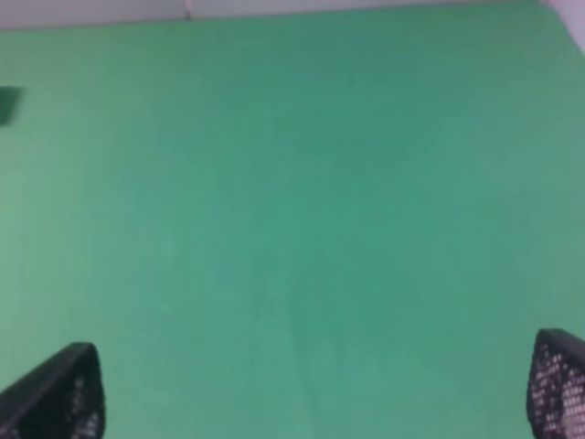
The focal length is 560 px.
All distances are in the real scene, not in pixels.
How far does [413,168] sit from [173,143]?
0.220 meters

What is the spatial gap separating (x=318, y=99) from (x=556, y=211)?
24.1 centimetres

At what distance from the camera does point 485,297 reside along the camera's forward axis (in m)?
0.408

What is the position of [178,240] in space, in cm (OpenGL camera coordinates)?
(-9.2, -1.6, -44.3)

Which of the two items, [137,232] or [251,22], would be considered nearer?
[137,232]

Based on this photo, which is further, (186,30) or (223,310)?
(186,30)

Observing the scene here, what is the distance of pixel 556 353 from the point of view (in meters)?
0.100

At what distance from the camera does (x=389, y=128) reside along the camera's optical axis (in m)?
0.527

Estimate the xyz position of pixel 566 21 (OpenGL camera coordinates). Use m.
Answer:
(0.308, 0.225, -0.636)

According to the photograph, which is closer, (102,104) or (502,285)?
(502,285)

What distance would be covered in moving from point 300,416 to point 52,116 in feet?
1.226

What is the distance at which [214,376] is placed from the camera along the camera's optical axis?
14.58 inches

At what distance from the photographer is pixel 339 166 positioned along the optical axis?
19.48 inches

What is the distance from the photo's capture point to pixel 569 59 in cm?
59.3

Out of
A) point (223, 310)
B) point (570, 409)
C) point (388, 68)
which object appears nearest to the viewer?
point (570, 409)

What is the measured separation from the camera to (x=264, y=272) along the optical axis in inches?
16.66

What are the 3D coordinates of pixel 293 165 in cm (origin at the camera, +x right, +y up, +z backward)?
(-0.1, 4.8, -49.6)

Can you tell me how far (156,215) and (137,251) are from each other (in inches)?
1.47

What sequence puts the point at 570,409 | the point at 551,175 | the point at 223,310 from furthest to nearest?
the point at 551,175 → the point at 223,310 → the point at 570,409

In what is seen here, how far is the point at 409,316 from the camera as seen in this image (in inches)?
15.67

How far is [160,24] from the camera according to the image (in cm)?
64.3

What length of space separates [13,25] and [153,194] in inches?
12.67

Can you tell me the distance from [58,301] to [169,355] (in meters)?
0.097
